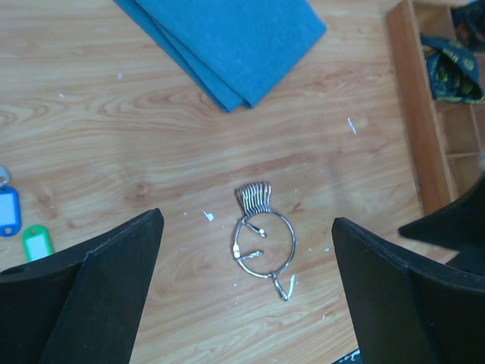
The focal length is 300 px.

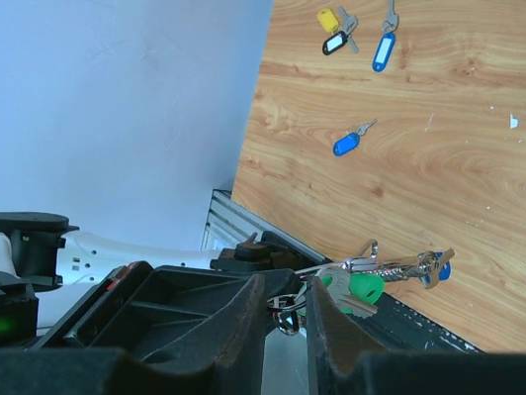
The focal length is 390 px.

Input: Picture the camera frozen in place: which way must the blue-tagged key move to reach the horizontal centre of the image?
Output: left
